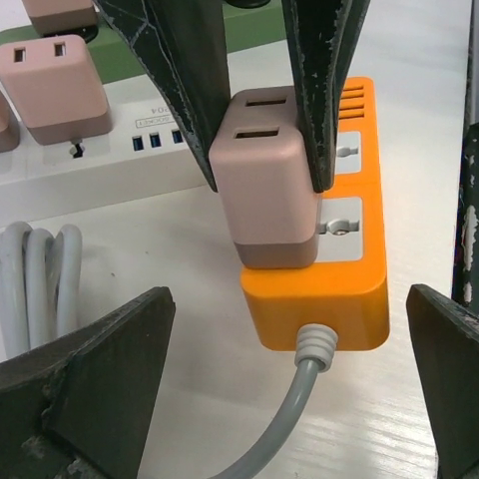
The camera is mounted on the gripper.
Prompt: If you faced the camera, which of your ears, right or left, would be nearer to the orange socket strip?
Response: left

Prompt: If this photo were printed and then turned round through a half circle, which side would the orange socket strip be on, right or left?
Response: left

